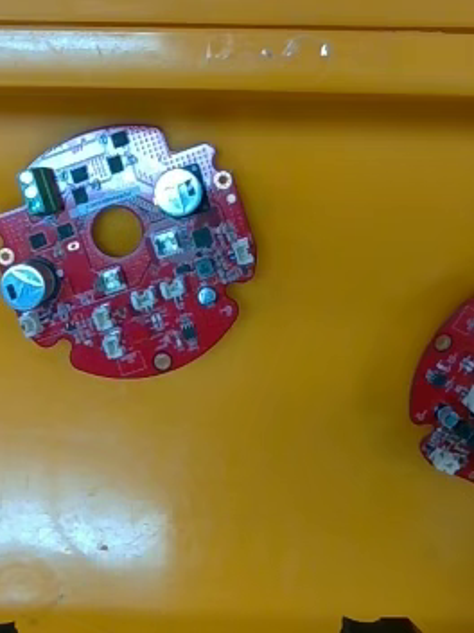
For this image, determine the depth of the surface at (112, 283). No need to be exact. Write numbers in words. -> Twenty-six centimetres
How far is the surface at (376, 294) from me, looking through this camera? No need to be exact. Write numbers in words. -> Twenty-seven centimetres
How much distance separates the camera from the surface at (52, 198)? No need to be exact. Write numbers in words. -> Twenty-four centimetres
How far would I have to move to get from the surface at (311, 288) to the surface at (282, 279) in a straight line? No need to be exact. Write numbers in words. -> One centimetre
